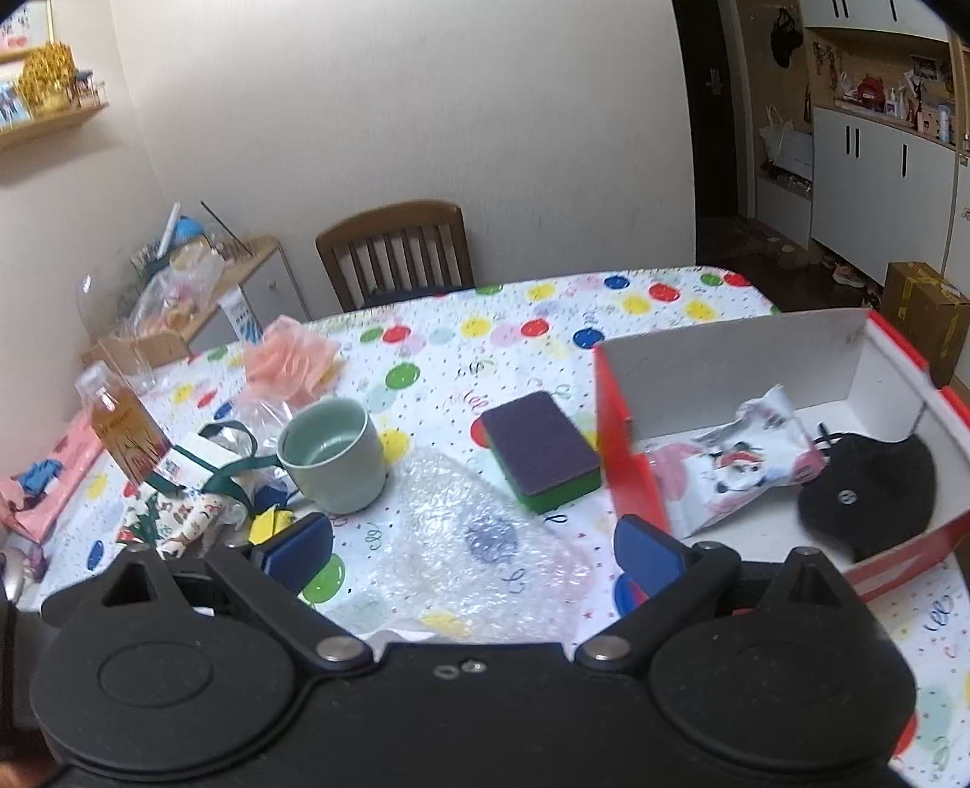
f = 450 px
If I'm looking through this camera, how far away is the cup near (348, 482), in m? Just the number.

0.351

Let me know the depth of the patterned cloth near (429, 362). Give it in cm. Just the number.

54.4

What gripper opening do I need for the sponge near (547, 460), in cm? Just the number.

7.0

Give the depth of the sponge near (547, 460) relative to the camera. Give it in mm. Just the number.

347

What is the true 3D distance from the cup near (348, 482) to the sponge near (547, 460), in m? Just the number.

0.158

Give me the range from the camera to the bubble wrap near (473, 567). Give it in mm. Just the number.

318

